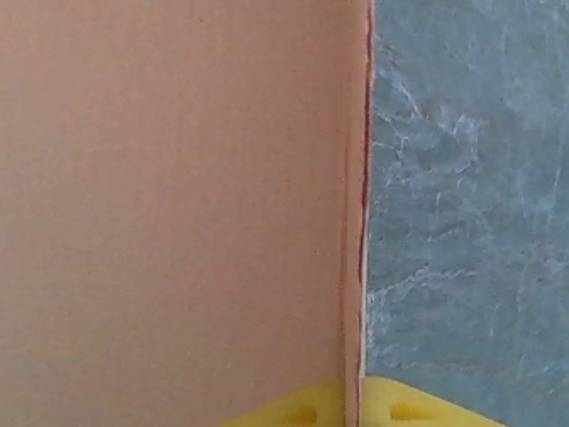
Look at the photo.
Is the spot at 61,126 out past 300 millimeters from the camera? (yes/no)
No
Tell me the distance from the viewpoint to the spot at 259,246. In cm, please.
Estimated at 13.7 centimeters.
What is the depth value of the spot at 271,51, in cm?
It's 13.9 centimeters away.
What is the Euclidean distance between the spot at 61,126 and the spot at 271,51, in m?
Just about 0.050 meters.
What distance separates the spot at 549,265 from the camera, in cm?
Roughly 29.8 centimeters from the viewpoint.
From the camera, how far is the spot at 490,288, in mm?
I'd estimate 270 millimeters.
